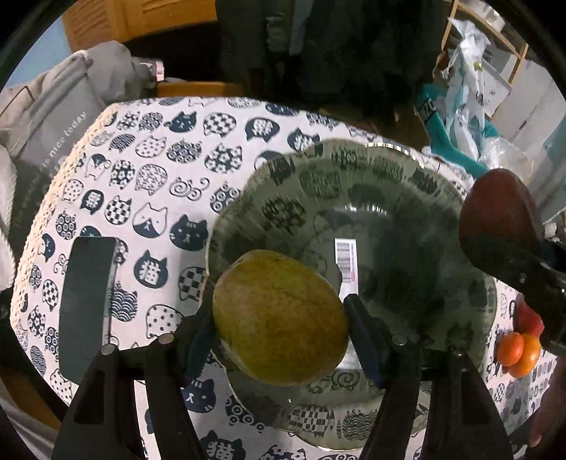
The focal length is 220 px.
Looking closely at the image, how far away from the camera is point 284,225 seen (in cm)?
20.1

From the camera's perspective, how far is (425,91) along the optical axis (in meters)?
0.34

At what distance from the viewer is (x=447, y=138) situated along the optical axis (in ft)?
0.95

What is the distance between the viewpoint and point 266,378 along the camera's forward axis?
78 mm

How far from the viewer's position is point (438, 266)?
6.84 inches

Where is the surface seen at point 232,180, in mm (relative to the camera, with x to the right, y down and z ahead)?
(-49, -58, 207)

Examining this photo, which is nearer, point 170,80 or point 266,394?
point 266,394

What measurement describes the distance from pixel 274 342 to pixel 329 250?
0.13 m

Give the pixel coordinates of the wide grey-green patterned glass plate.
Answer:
[357, 184]

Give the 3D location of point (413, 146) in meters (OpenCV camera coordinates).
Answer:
(0.299, -0.209, 0.394)

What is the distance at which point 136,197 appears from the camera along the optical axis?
19.5 centimetres

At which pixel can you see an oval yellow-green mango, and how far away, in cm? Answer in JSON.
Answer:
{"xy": [279, 318], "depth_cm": 7.6}

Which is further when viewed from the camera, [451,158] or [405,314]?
[451,158]

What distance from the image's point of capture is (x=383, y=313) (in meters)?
0.17

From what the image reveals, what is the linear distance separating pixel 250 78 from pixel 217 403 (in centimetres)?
66.8

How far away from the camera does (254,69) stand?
360mm

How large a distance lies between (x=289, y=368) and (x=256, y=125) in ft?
0.75

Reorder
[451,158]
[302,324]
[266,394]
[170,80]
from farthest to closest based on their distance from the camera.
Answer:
[170,80]
[451,158]
[266,394]
[302,324]

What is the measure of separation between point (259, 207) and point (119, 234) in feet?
0.50
